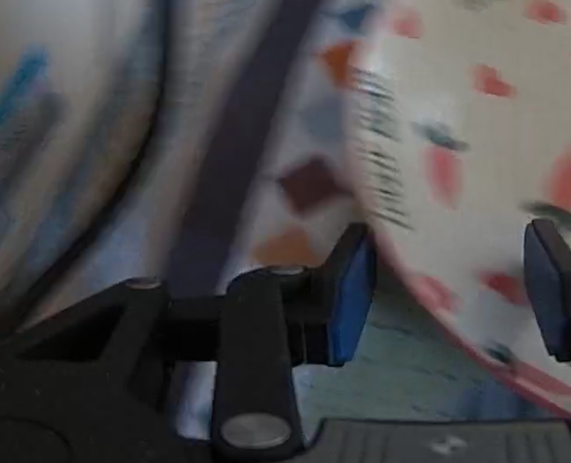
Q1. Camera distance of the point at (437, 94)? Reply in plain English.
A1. The distance between the lens and the point at (437, 94) is 18.5 cm.

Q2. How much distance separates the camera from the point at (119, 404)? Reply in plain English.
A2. By my estimate, the point at (119, 404) is 7.3 cm from the camera.

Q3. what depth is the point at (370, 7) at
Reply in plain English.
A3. Looking through the camera, the point at (370, 7) is about 22.1 cm away.

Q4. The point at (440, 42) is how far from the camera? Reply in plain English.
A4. The point at (440, 42) sits 19.0 cm from the camera.

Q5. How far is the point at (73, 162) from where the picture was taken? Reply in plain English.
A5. In camera coordinates, the point at (73, 162) has a depth of 17.6 cm.

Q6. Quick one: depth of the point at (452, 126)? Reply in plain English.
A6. The depth of the point at (452, 126) is 18.4 cm.

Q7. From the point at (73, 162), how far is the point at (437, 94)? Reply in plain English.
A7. distance from the point at (73, 162) to the point at (437, 94) is roughly 10.6 cm

